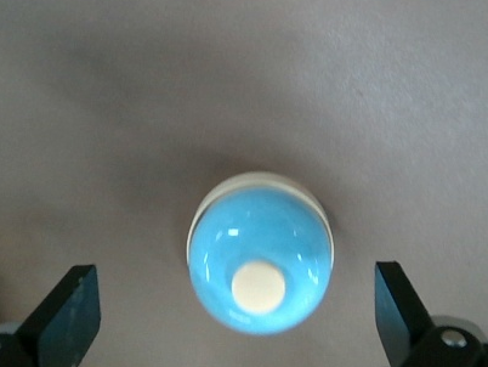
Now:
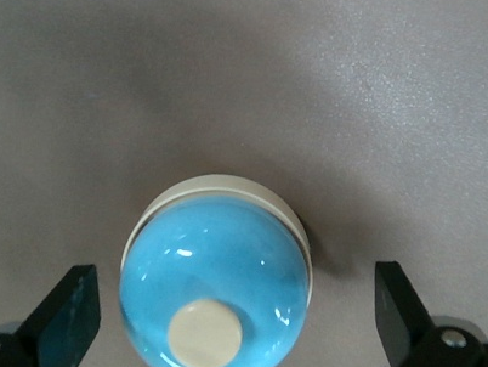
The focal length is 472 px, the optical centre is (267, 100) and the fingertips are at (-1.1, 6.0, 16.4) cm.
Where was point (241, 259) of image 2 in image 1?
[278, 232]
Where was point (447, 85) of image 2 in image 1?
[421, 86]
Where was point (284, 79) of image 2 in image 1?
[296, 94]
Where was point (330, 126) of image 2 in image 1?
[335, 127]
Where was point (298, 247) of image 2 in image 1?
[320, 221]
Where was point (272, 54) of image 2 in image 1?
[285, 76]
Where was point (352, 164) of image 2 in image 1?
[355, 154]
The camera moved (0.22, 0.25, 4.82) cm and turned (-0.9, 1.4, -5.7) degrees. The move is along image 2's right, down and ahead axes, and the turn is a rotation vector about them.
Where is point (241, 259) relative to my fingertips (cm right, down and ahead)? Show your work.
Same point in image 1: (278, 232)
Lens distortion: small
With the camera's turn undone = (278, 232) rotated by (0.9, -1.4, 5.7) degrees = (254, 224)
Parallax in y = 224 − 259 = -35 px
Pixels from centre = 224 − 100 = 124 px
Depth = (focal length × move down − pixels from centre × move ahead) / parallax = (472 × 0.25 − 124 × 4.82) / (-35) = (118 − 597.68) / (-35) = -479.68 / (-35) = 13.7 cm
Right of the camera = (x − centre x) × depth / focal length = (241 − 267) × 13.7 / 472 = -0.8 cm
Down from the camera = (y − centre y) × depth / focal length = (259 − 100) × 13.7 / 472 = 4.6 cm
From the fingertips = (right, down, depth) − fingertips = (-0.8, 4.6, 13.7) − (-1.1, 6.0, 16.4) = (0.3, -1.4, -2.7) cm
Would the fingertips close on that exact spot? maybe
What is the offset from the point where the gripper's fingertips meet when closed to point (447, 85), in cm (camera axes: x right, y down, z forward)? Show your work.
Same point in image 1: (421, 86)
Lens distortion: small
With the camera's turn undone = (421, 86) rotated by (0.9, -1.4, 5.7) degrees = (409, 93)
Parallax in x = 409 − 447 = -38 px
Pixels from centre = 409 − 267 = 142 px
Depth = (focal length × move right − pixels from centre × move ahead) / parallax = (472 × 0.22 − 142 × 4.82) / (-38) = (103.84 − 684.44) / (-38) = -580.6 / (-38) = 15.3 cm
Right of the camera = (x − centre x) × depth / focal length = (447 − 267) × 15.3 / 472 = 5.8 cm
Down from the camera = (y − centre y) × depth / focal length = (85 − 100) × 15.3 / 472 = -0.5 cm
From the fingertips = (right, down, depth) − fingertips = (5.8, -0.5, 15.3) − (-1.1, 6.0, 16.4) = (6.9, -6.5, -1.1) cm
Would the fingertips close on that exact spot? no
